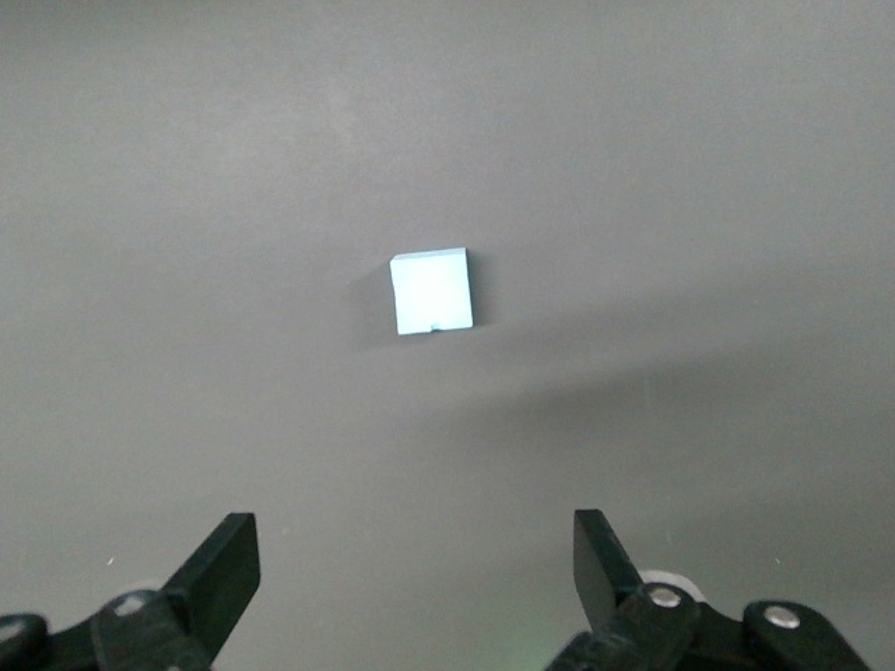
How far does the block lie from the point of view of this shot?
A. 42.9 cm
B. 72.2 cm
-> A. 42.9 cm
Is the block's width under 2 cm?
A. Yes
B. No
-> B. No
